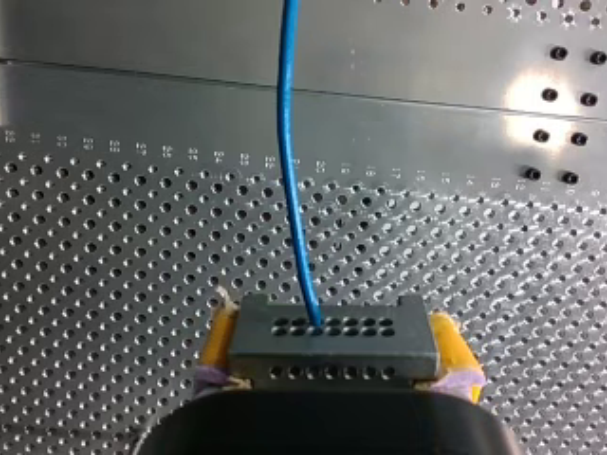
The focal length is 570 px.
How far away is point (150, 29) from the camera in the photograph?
425 mm

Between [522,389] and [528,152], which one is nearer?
[528,152]

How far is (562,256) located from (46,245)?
42.2cm

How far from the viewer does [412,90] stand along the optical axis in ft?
1.412

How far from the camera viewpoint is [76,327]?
1.623 ft

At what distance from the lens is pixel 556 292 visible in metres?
0.473

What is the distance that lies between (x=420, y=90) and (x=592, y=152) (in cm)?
14.5

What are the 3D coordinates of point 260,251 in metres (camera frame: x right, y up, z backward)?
(-0.035, -0.020, -0.471)

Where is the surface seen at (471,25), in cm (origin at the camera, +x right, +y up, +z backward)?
(12.2, 14.7, -41.6)

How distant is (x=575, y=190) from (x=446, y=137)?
0.372 ft

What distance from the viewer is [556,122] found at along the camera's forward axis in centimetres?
43.4

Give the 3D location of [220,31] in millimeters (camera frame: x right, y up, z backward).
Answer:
(-60, 143, -423)

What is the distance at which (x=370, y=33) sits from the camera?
0.420m

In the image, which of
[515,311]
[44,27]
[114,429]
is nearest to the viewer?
[44,27]

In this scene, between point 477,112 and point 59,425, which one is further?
point 59,425

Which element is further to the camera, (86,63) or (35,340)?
(35,340)

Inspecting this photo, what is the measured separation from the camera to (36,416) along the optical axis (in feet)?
1.709

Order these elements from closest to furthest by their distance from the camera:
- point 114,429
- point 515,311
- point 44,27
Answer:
point 44,27, point 515,311, point 114,429

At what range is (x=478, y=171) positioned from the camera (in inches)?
17.57

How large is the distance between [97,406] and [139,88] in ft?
0.928

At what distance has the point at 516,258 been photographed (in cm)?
46.5

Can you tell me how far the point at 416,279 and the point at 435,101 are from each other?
0.145 m

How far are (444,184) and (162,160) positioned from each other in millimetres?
223
